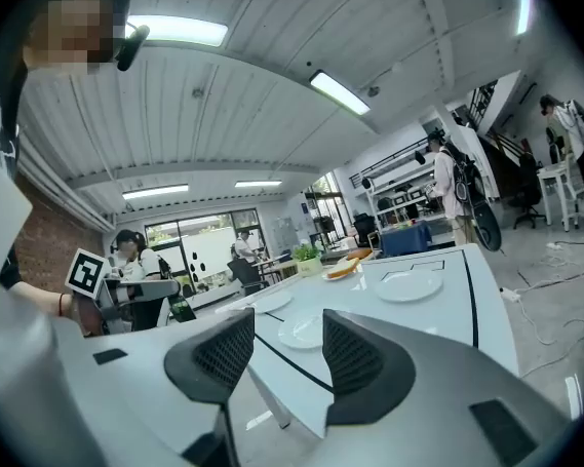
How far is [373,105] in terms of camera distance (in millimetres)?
2217

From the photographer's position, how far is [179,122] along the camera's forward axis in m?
1.495

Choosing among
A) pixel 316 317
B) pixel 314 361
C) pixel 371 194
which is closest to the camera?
pixel 314 361

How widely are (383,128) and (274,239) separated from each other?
164.31 inches

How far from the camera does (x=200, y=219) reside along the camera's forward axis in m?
4.157

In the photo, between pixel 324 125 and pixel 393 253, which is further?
pixel 324 125

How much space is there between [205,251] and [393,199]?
488.3cm

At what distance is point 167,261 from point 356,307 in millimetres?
4719

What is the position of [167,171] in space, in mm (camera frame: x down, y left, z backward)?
(-1053, 2082, -2068)

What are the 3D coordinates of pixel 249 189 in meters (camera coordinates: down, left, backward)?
(-1.338, 1.262, -4.467)

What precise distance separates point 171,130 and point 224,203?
2948mm

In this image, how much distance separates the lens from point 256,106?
5.762 feet

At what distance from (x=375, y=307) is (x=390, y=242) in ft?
7.614

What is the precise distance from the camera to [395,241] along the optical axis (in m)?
2.112

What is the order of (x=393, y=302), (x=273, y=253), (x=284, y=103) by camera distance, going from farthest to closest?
(x=273, y=253) > (x=284, y=103) > (x=393, y=302)

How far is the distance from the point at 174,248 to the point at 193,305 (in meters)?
1.619

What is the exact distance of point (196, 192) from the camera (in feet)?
11.360

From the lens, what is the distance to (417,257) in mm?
456

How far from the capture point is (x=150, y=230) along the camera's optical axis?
3.262 metres

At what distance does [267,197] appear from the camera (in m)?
4.990

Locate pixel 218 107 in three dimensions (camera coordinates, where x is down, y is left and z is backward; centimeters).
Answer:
(-164.2, 93.6, -155.0)

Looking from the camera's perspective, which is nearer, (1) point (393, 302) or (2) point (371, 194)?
(1) point (393, 302)

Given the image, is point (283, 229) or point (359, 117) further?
point (283, 229)
